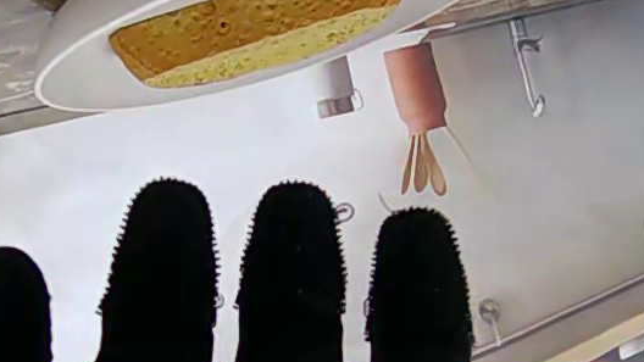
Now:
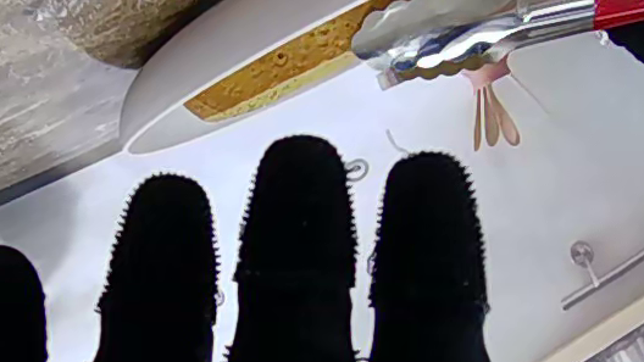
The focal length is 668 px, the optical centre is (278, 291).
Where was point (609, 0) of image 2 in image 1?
moved
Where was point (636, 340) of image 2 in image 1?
out of view
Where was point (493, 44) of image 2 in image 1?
moved
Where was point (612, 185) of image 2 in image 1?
[527, 251]
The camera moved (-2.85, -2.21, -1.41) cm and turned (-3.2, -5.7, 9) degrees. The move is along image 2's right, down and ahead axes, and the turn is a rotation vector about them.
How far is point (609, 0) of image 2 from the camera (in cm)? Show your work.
Same point in image 1: it moved, so can't triangulate
Depth by eye ≈ 34.8 cm
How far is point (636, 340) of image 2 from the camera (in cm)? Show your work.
Same point in image 1: out of view, so can't triangulate
Depth by eye ≈ 79.4 cm
